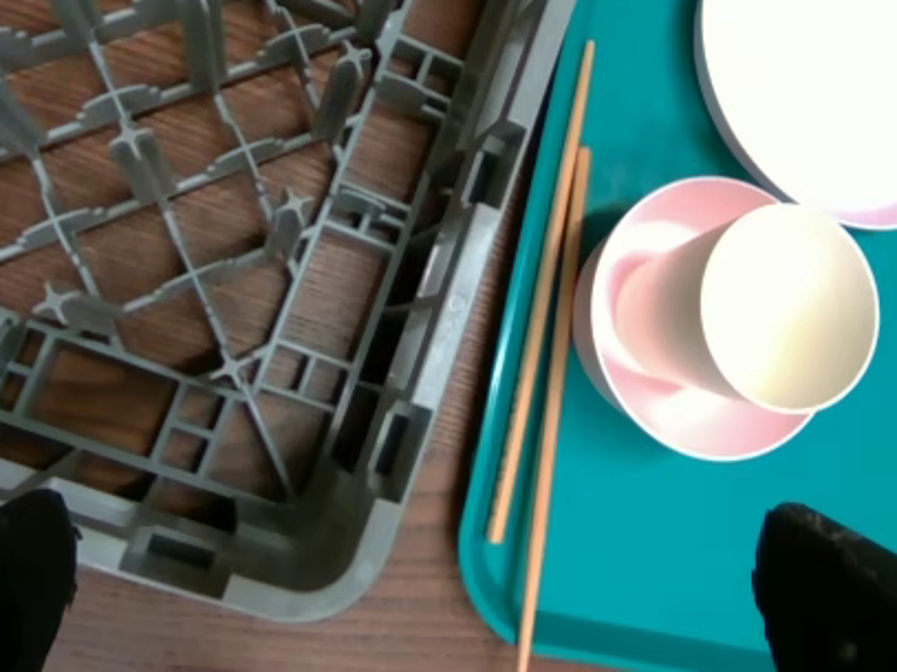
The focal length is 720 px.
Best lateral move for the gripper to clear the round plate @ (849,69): left.
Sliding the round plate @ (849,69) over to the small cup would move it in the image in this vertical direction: down.
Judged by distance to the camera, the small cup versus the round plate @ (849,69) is closer.
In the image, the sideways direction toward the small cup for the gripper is right.
